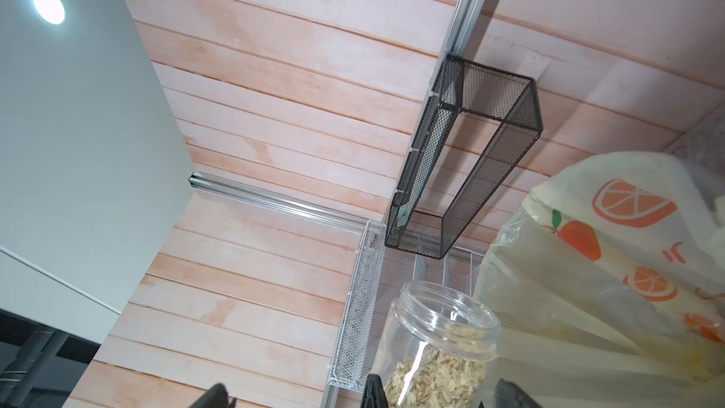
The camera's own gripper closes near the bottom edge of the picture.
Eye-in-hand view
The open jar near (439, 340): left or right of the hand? Right.
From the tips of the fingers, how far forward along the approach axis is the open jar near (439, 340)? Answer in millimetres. 63 millimetres.
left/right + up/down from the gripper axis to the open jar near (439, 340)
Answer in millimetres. 43 millimetres to the right / 37 millimetres down.
